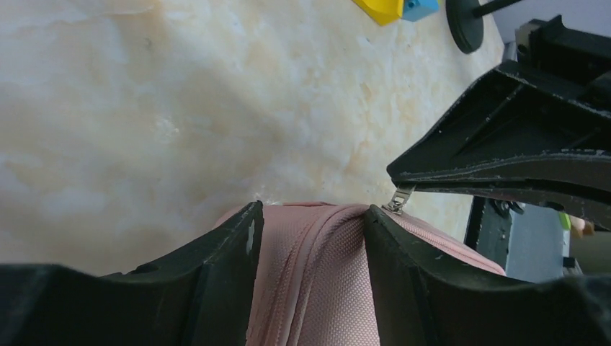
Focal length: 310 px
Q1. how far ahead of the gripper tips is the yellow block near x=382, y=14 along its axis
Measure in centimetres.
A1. approximately 25.8 centimeters

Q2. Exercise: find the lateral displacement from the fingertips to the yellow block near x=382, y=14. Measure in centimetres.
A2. right by 7.6 centimeters

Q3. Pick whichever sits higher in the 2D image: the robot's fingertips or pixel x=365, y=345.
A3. the robot's fingertips

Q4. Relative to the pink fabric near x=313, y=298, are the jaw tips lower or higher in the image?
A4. higher

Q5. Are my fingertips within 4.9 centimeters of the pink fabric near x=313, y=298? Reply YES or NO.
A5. YES

